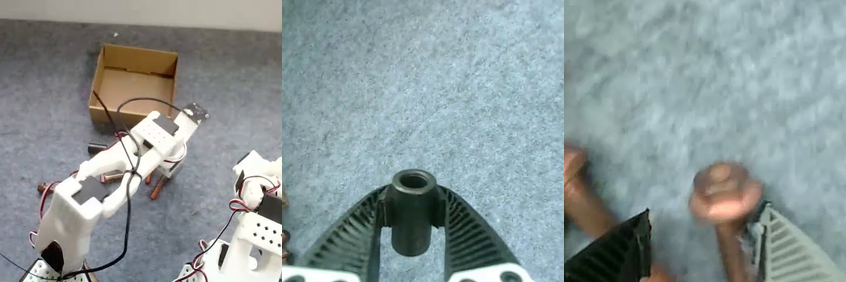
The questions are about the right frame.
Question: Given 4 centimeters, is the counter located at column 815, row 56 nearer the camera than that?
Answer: No

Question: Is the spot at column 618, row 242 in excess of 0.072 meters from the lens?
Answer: Yes

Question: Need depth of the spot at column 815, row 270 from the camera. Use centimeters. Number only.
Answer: 9.6

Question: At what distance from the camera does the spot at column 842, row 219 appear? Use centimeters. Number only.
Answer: 12.6

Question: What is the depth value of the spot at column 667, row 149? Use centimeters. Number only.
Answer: 11.6

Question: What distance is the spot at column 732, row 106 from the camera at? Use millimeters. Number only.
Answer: 113

